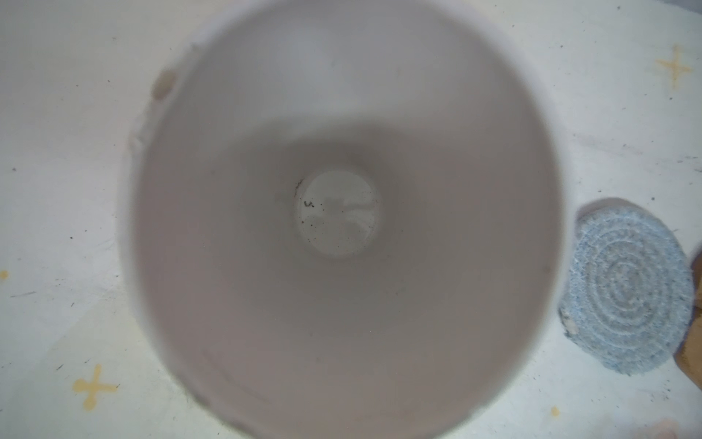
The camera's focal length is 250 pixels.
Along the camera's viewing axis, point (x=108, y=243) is 15 centimeters out.
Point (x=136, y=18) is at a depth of 16 centimeters.
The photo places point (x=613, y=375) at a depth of 17 centimeters.
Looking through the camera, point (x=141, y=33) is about 16 centimeters away.
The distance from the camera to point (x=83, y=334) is 15 centimeters.
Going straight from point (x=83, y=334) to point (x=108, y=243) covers 5 centimeters.
